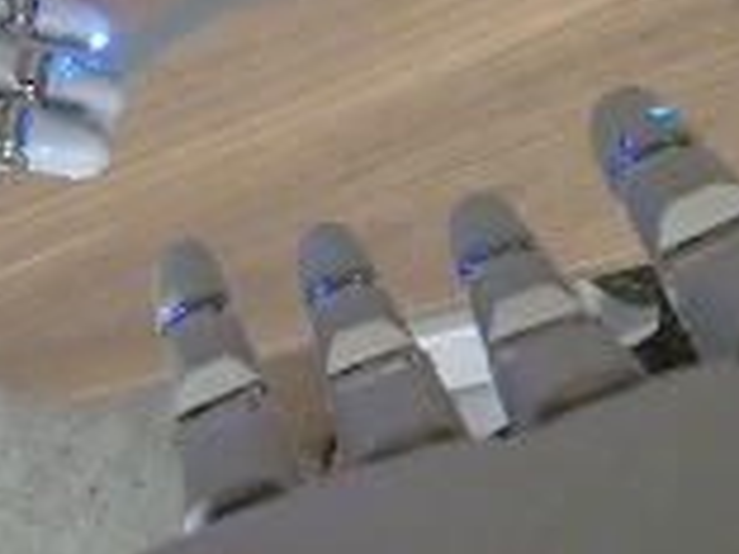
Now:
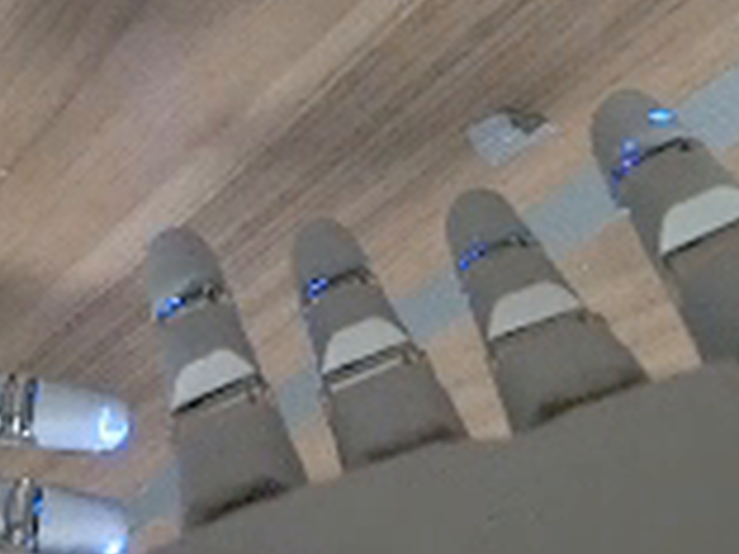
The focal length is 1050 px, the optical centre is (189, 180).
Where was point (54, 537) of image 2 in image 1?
[48, 27]
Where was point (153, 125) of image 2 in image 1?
out of view
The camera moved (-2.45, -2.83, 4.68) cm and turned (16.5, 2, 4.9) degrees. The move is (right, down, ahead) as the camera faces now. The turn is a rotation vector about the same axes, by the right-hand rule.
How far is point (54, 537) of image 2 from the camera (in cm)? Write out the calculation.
Same point in image 1: (48, 27)
Lens distortion: small, but non-square pixels can throw off triangulation
Depth: about 27.3 cm
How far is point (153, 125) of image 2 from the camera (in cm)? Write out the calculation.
Same point in image 1: out of view, so can't triangulate
Depth: about 25.9 cm
